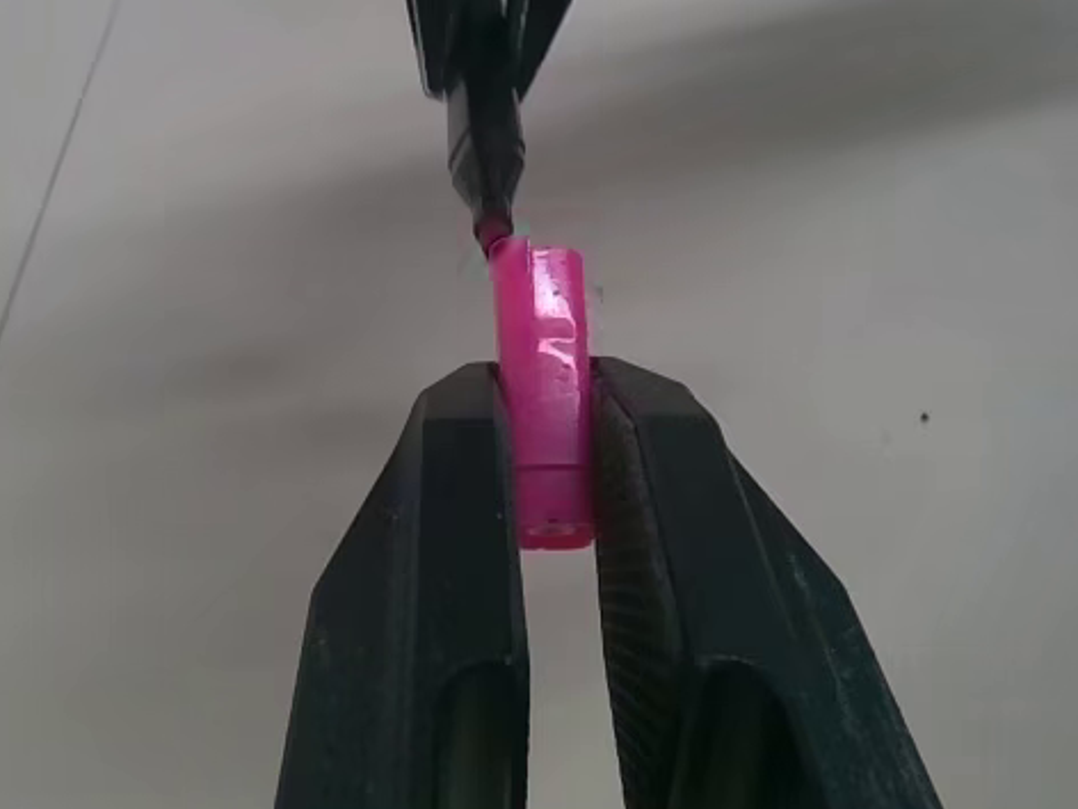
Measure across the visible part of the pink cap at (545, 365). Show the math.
Real size: about 3.3 cm
Edge pixels: (534, 247), (564, 547)
Size in pixels = sqrt((564 - 534)^2 + (547 - 247)^2) = 301 px
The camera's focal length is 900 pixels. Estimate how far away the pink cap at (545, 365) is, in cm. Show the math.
Depth = focal length * real size / size in pixels = 900 * 3.3 / 301 = 9.9 cm
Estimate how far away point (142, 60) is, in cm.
34.3
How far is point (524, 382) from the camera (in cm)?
9.3
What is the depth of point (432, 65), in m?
0.120
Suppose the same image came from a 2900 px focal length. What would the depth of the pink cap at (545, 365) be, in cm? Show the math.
Depth = focal length * real size / size in pixels = 2900 * 3.3 / 301 = 31.8 cm
